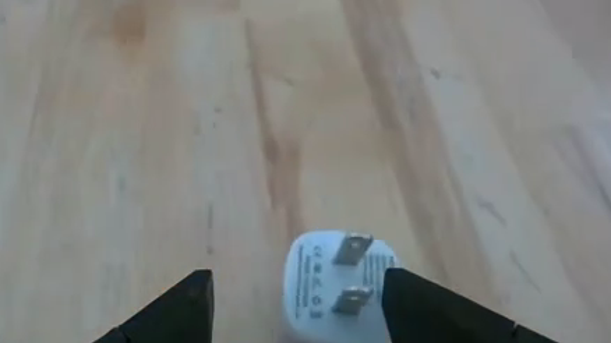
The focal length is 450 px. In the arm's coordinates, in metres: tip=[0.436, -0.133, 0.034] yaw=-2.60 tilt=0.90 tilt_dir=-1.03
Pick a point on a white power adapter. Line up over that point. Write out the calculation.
White power adapter: at (339, 261)
Spot straight below the gripper: (296, 287)
Error right in the image ≈ 0.011 m
Error up in the image ≈ 0.006 m
Image right, in the arm's axes = (cos(yaw), sin(yaw)) = (cos(-2.60), sin(-2.60)) = (-0.857, -0.516)
Image up, in the arm's axes = (-sin(yaw), cos(yaw)) = (0.516, -0.857)
Move = error right · image right + error up · image up = 0.011 · (-0.857, -0.516) + 0.006 · (0.516, -0.857) = (-0.006, -0.011) m
Goal = tip + move = (0.436, -0.133) + (-0.006, -0.011) = (0.430, -0.144) m
Distance to move = √((-0.006)² + (-0.011)²) = 0.013 m
Lined up to begin with (within 0.02 m)? 0.013 < 0.02, so yes
